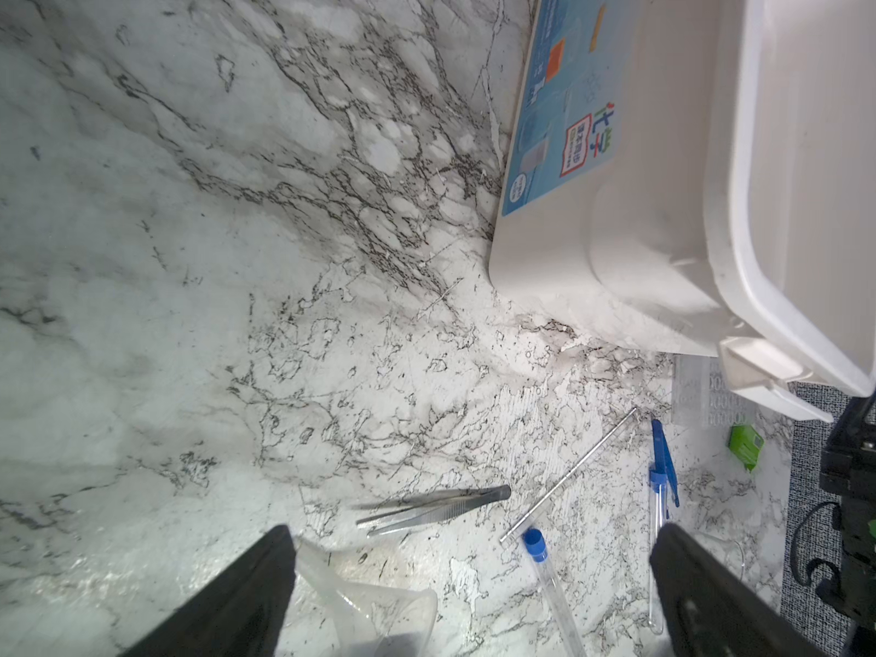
How far is the metal tweezers in front of your fingers, counting only the direction they point, in cm?
10.7 cm.

In this wrist-cam shot, is the metal tweezers on the left or the right side of the fingers?
Left.

